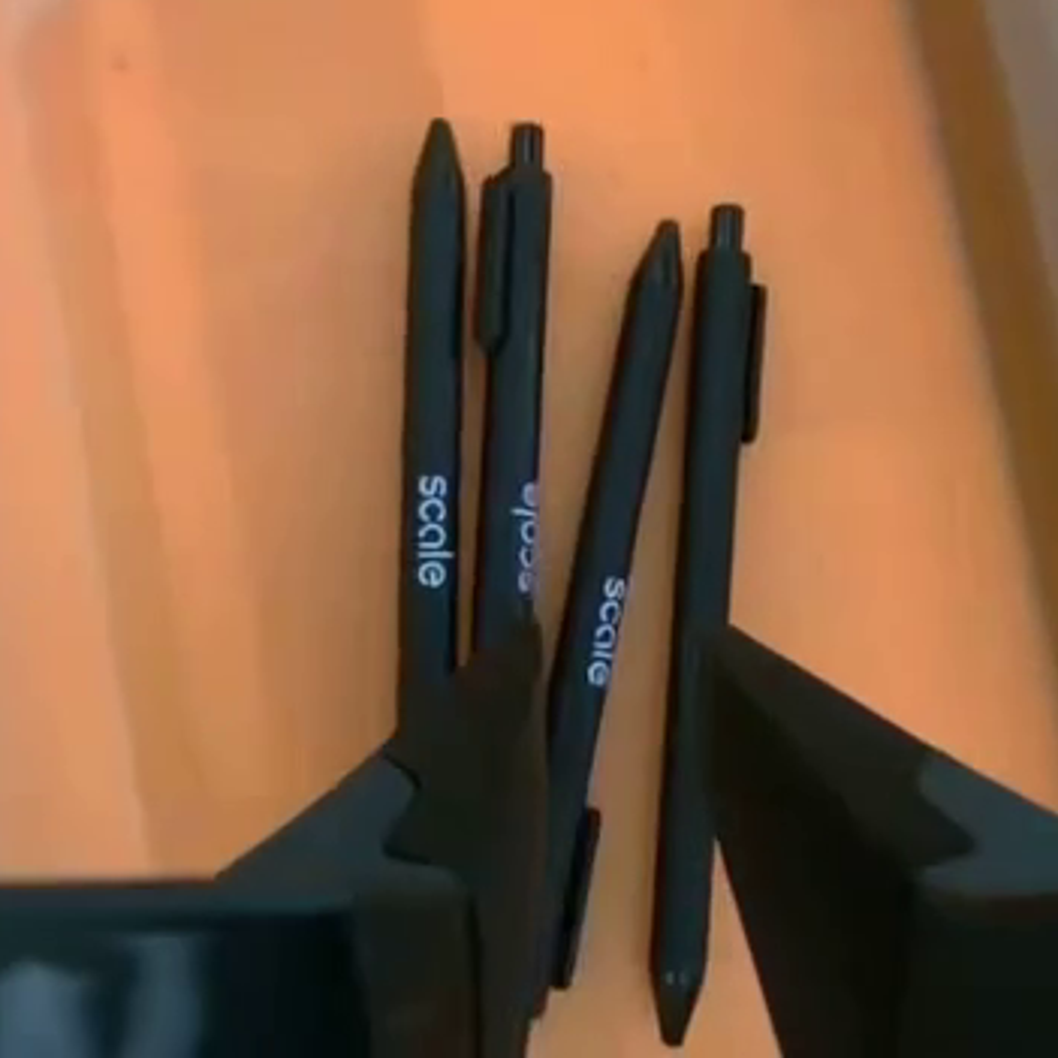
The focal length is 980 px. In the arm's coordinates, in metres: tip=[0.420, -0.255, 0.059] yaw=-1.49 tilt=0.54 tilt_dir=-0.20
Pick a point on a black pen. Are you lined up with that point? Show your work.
Black pen: pixel (730, 302)
Where the gripper would land: (539, 674)
Gap right in the image ≈ 0.032 m
Gap up in the image ≈ 0.066 m
Image right, in the arm's axes = (cos(yaw), sin(yaw)) = (cos(-1.49), sin(-1.49)) = (0.081, -0.997)
Image up, in the arm's axes = (-sin(yaw), cos(yaw)) = (0.997, 0.081)
Move = gap right × image right + gap up × image up = 0.032 × (0.081, -0.997) + 0.066 × (0.997, 0.081) = (0.068, -0.027) m
Goal = tip + move = (0.420, -0.255) + (0.068, -0.027) = (0.488, -0.282) m
Distance to move = √(0.068² + (-0.027)²) = 0.073 m
Lined up (within 0.02 m)? 0.073 ≥ 0.02, so no
